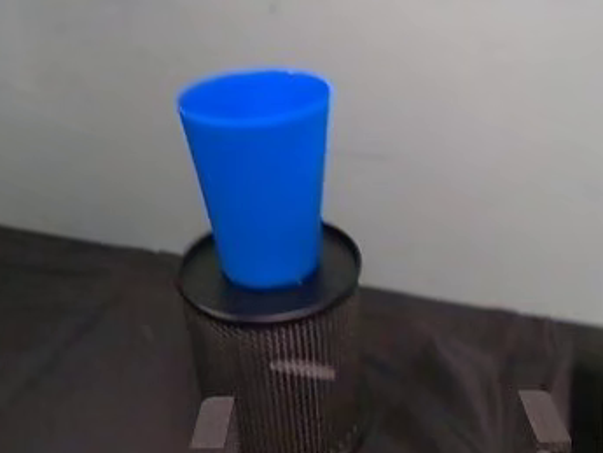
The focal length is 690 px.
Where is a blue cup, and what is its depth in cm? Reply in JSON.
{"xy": [254, 125], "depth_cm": 25.2}
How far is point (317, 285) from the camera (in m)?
0.298
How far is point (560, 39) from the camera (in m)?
0.623
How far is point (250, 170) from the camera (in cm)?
26.3
